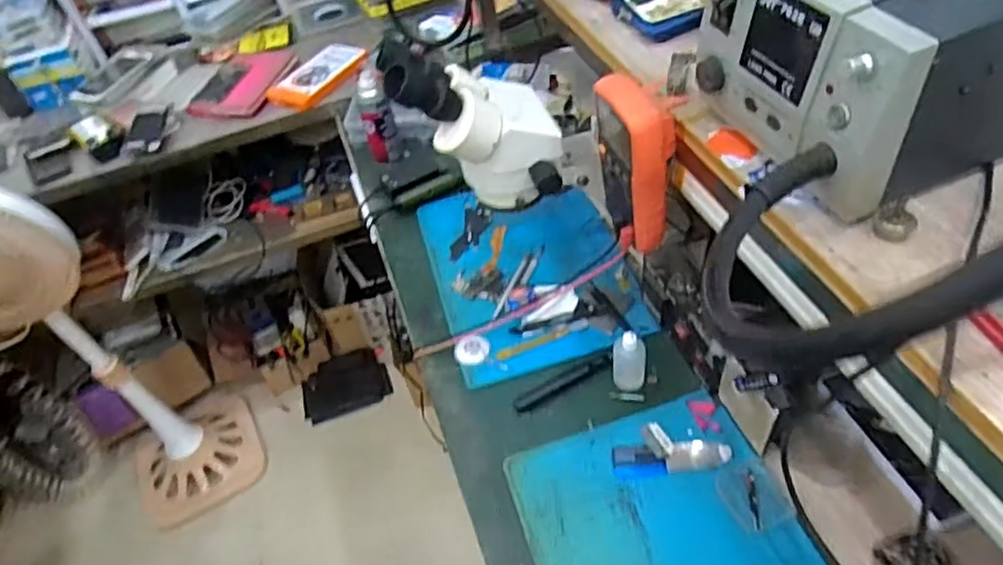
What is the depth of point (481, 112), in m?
0.684
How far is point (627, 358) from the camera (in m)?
0.721
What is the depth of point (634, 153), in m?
0.637
